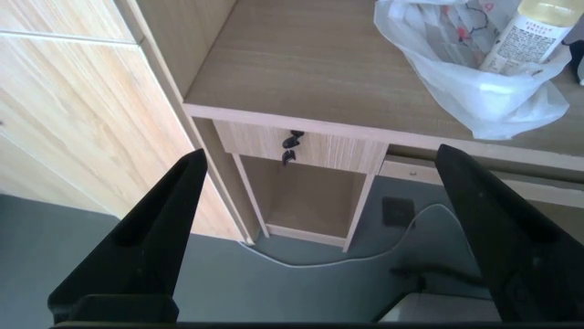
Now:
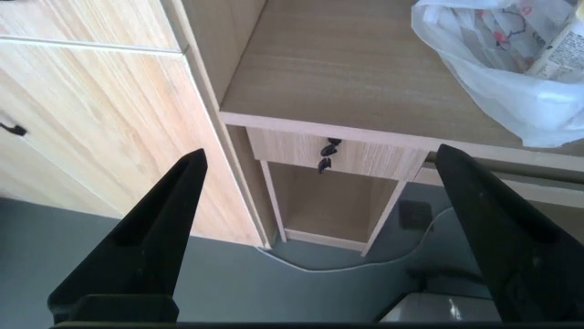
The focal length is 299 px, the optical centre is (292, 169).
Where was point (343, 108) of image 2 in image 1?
[303, 100]
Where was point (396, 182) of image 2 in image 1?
[364, 175]
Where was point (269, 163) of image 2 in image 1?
[241, 156]
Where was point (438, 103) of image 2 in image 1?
[396, 96]
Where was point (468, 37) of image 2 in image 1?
[431, 33]
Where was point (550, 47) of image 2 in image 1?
[498, 41]
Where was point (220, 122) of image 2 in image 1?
[185, 114]
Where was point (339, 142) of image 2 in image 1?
[302, 134]
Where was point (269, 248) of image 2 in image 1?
[252, 243]
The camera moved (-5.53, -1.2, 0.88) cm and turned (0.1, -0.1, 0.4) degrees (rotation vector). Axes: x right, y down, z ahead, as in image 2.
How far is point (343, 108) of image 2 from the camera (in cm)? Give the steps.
Match in image 1: (303, 100)
Lens distortion: small
Corrected for the turn = (303, 100) rotated by (-0.1, 0.1, -0.4) degrees = (303, 100)
Shift in x = 303 - 343 = -40 px
Pixels from centre = 303 - 292 = 11 px
Depth = (focal length * move right - pixels from centre * move ahead) / shift = (299 * (-5.53) - 11 * 0.88) / (-40) = (-1653.47 - 9.68) / (-40) = -1663.15 / (-40) = 41.6 cm
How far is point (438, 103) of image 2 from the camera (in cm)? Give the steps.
Match in image 1: (396, 96)
Lens distortion: small
Corrected for the turn = (396, 96) rotated by (-0.1, 0.1, -0.4) degrees = (396, 96)
Shift in x = 396 - 438 = -42 px
Pixels from centre = 396 - 292 = 104 px
Depth = (focal length * move right - pixels from centre * move ahead) / shift = (299 * (-5.53) - 104 * 0.88) / (-42) = (-1653.47 - 91.52) / (-42) = -1744.99 / (-42) = 41.5 cm
